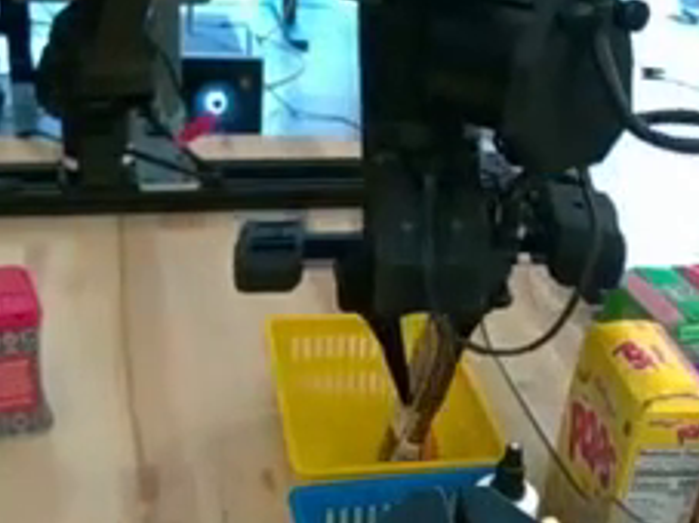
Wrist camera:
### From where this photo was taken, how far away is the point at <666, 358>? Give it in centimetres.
45.8 cm

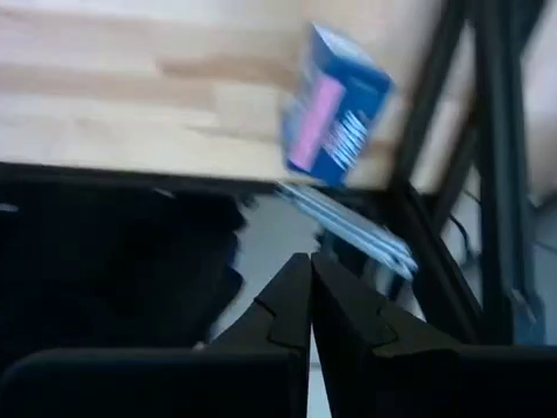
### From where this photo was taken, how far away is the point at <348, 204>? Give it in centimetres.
38.8 cm

